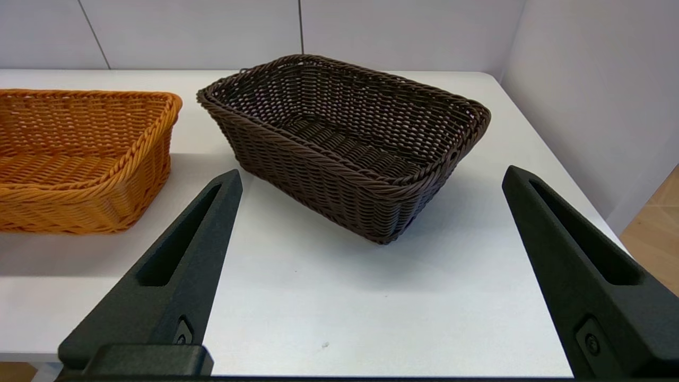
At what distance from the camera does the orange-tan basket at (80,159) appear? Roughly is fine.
approximately 45 centimeters
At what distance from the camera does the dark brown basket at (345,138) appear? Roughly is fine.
approximately 48 centimeters
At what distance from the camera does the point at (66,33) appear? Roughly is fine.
approximately 67 centimeters
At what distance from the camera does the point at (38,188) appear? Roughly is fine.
approximately 30 centimeters
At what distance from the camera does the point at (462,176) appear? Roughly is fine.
approximately 43 centimeters
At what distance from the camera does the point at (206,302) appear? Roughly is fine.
approximately 9 centimeters
